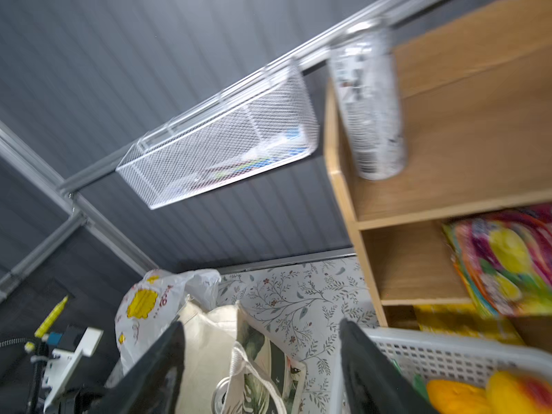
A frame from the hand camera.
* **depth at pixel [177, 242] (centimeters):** 80
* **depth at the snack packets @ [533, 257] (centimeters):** 28
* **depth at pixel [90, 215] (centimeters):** 76
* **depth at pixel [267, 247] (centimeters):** 73
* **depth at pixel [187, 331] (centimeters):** 39
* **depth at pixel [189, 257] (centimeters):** 85
